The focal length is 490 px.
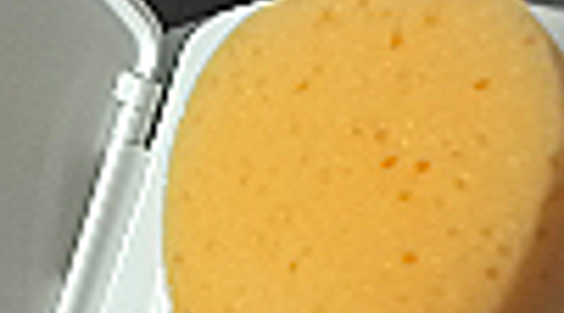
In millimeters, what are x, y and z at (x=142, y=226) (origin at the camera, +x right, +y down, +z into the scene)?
(-90, 45, 312)

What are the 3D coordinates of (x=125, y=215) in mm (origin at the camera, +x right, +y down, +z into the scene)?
(-101, 38, 315)

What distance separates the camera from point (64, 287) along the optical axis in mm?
328

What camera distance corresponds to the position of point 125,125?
0.311m

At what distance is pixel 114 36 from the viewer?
1.002ft

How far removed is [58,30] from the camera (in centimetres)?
28.8

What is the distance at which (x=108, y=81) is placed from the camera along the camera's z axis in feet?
1.020

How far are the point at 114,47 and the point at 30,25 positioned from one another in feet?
0.156

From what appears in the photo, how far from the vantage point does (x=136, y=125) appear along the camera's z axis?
311 millimetres

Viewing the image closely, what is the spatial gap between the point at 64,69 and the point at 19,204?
0.288 feet

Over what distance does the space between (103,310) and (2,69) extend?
0.529 ft

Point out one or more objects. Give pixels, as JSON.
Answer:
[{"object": "sponge", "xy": [388, 181]}]

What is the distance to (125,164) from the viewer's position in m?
0.311

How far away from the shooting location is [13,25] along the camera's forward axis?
0.902ft
